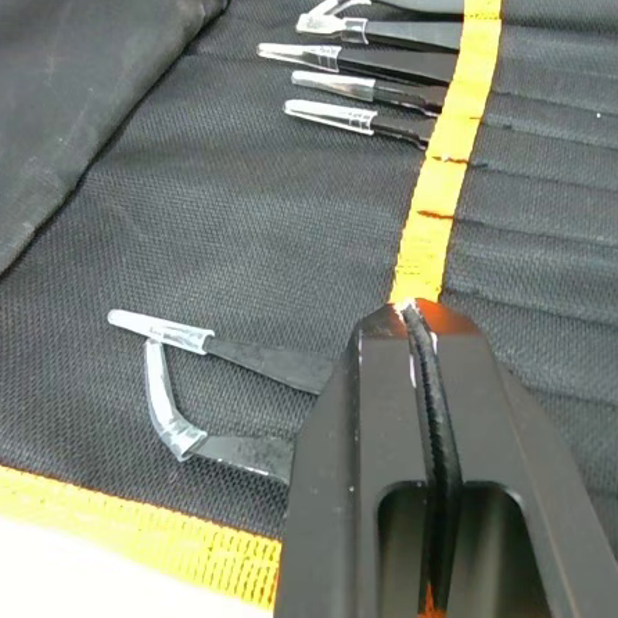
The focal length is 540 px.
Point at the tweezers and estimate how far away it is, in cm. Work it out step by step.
Position in the image: (406, 67)
Opposite edges: (266, 57), (454, 69)
Apparent span = √((454 - 266)² + (69 - 57)²) = 188 px
Real span ≈ 5.4 cm
Distance = focal length × real span / apparent span = 540 × 5.4 / 188 = 15.5 cm
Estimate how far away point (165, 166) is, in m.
0.134
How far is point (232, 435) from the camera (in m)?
0.097
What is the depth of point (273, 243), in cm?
11.9
